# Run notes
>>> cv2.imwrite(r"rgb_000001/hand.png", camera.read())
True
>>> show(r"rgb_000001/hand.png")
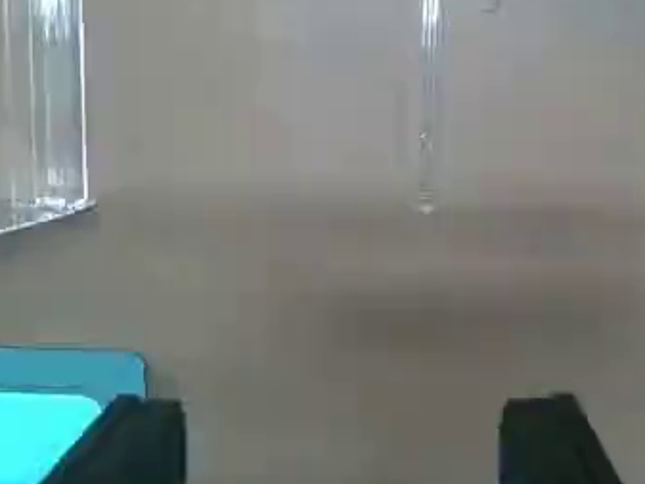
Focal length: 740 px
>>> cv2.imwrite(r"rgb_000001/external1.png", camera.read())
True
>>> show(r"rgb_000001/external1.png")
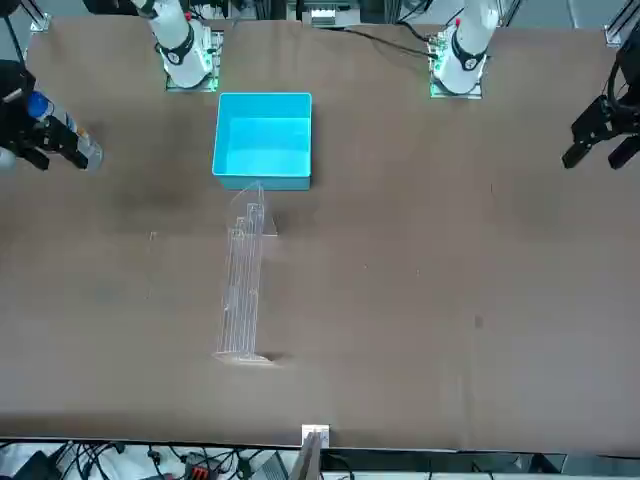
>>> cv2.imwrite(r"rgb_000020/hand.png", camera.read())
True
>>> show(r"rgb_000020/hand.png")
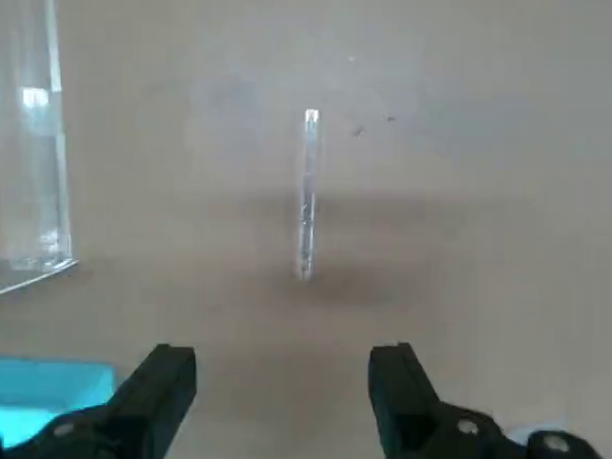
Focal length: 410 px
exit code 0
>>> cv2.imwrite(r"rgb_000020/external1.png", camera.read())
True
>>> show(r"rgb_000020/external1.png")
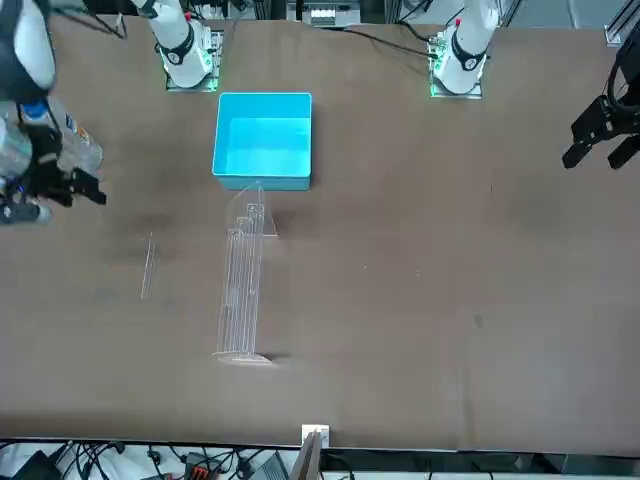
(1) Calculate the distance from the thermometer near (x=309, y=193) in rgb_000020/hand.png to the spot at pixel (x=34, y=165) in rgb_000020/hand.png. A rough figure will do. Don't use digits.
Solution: thirty centimetres
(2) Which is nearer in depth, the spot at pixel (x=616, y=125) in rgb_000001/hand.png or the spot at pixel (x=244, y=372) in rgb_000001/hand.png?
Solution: the spot at pixel (x=616, y=125) in rgb_000001/hand.png
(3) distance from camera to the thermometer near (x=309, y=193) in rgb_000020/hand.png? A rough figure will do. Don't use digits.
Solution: forty-three centimetres
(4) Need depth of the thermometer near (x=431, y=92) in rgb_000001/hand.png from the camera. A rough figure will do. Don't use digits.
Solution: fifty-four centimetres
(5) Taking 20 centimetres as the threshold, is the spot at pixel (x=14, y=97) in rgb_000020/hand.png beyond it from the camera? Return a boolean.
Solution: true
